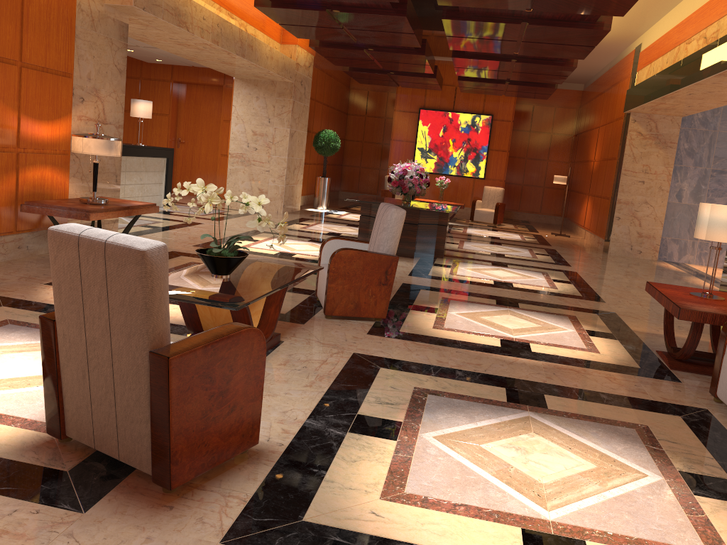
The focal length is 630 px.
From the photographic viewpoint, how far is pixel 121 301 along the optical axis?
2.27 metres

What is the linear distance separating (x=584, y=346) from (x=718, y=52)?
4414 millimetres

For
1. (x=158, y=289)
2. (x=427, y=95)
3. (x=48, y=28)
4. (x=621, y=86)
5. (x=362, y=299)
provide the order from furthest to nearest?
(x=427, y=95)
(x=621, y=86)
(x=48, y=28)
(x=362, y=299)
(x=158, y=289)

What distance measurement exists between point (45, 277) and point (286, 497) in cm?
406

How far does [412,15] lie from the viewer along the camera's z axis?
9107mm

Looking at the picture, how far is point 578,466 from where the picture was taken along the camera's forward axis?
298cm

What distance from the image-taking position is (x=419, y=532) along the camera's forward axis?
7.57ft

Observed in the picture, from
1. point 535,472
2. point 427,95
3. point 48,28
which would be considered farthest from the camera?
point 427,95

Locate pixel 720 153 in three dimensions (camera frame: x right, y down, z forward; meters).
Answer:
(6.71, -1.76, 11.80)

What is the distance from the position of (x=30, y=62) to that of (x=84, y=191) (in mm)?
1625

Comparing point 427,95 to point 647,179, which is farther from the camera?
point 427,95

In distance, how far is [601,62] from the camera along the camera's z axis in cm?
1485

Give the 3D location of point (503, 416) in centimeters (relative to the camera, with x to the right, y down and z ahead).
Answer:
(78, 94, 349)

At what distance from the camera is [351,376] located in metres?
3.88

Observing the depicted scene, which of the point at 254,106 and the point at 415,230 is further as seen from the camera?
the point at 254,106

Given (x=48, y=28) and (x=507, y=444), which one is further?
(x=48, y=28)

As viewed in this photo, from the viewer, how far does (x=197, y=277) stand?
394cm

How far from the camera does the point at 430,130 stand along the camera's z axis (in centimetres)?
1716

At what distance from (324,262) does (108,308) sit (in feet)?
11.2

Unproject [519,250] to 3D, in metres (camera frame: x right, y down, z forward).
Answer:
(2.83, 0.05, 11.42)

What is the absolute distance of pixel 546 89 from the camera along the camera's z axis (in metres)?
14.0

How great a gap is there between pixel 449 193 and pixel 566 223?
376 centimetres

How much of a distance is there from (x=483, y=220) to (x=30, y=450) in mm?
14490
